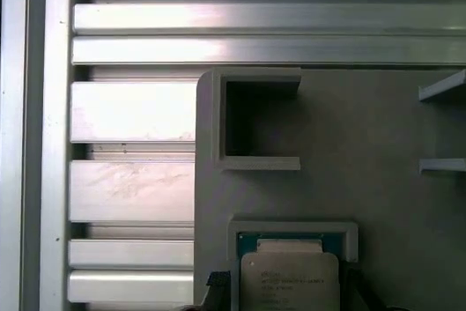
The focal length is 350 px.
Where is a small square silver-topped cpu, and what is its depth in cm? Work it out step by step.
Pixel: (289, 285)
Endpoints: (240, 294), (339, 294)
Size in pixels = 339 - 240 = 99 px
Physical size ≈ 4.2 cm
Distance from the camera = focal length * physical size / size in pixels = 350 * 4.2 / 99 = 14.8 cm
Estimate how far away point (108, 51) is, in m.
0.177
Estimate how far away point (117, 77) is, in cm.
18.0
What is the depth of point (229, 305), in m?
0.134
